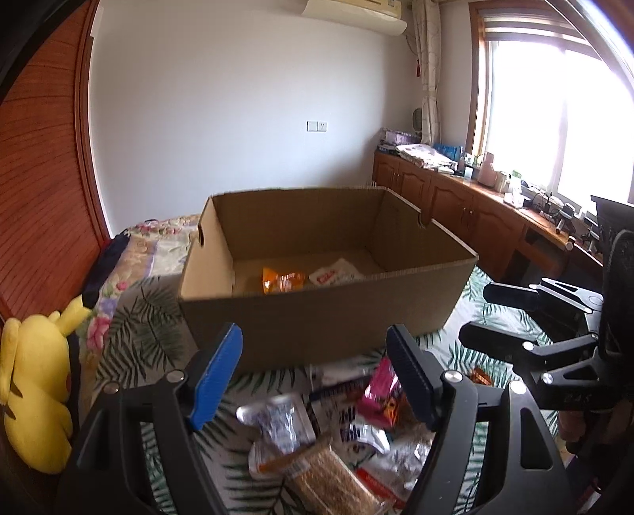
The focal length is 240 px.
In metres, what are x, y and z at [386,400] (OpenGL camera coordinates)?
(0.065, -0.125, -0.190)

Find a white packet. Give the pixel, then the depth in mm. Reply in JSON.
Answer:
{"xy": [335, 273], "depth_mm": 385}

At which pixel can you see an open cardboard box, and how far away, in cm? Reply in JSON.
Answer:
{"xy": [325, 317], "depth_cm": 20.6}

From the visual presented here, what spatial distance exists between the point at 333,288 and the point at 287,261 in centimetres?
24.3

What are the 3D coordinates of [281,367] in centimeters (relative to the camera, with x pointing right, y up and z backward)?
(-3.6, -11.3, -24.5)

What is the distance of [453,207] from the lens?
137.3 cm

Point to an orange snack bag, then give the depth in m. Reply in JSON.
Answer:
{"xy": [282, 279], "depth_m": 0.351}

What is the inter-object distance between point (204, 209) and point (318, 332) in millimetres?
216

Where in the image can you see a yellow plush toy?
[36, 388]

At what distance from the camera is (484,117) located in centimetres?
129.8

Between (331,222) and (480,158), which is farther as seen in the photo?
(480,158)

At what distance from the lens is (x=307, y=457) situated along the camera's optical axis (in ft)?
0.49

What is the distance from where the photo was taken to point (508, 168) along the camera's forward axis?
3.869 feet

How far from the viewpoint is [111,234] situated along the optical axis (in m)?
1.62

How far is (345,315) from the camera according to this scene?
212 millimetres

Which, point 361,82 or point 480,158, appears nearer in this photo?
point 480,158

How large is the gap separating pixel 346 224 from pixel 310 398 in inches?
11.79

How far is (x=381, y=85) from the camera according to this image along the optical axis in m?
1.70

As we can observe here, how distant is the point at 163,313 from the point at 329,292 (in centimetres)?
25.8

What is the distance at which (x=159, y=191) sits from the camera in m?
1.63

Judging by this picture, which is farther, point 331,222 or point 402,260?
point 331,222

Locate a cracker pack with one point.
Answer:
(337, 479)

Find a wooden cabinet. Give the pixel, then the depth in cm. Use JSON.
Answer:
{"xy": [476, 222], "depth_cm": 121.5}
